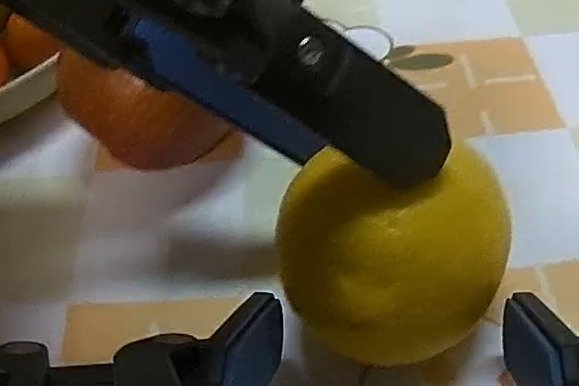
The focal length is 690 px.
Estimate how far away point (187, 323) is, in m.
0.182
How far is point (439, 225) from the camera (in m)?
0.129
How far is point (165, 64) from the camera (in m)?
0.158
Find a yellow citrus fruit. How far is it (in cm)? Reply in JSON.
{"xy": [390, 276], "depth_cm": 12.6}
